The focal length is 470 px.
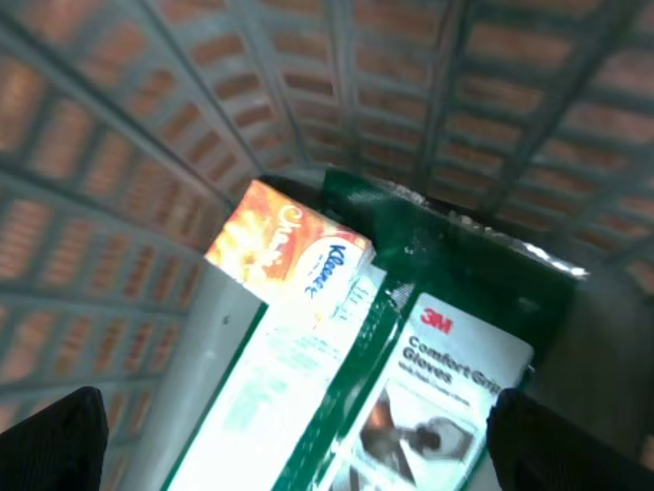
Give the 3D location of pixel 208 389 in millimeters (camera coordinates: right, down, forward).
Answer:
(-67, 82, 259)

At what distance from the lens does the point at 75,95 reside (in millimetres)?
144

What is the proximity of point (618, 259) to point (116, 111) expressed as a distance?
223 mm

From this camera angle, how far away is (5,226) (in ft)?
0.446

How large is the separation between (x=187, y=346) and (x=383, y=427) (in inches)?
4.57

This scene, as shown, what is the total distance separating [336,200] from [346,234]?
3.7cm

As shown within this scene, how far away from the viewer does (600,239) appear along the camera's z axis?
213 mm

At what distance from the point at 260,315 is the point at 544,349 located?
0.148 metres

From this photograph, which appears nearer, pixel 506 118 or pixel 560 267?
pixel 506 118

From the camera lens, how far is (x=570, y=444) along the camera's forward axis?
73 millimetres

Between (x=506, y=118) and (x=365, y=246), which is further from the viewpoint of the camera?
(x=365, y=246)

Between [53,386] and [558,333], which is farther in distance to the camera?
[558,333]

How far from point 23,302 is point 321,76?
5.30 inches

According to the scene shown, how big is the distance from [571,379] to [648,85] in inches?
6.02

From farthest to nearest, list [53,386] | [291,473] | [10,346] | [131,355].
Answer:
[291,473], [131,355], [53,386], [10,346]

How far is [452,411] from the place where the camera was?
233 mm

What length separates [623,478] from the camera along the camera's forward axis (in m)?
0.063

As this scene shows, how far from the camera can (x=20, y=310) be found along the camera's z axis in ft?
0.496

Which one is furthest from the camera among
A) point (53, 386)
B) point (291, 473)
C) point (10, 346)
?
point (291, 473)

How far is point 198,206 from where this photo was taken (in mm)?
232

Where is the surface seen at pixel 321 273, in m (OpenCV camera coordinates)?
(-0.003, 0.014, 0.229)

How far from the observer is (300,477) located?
0.239 metres

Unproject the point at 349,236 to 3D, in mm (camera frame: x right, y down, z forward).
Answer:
(10, -5, 231)
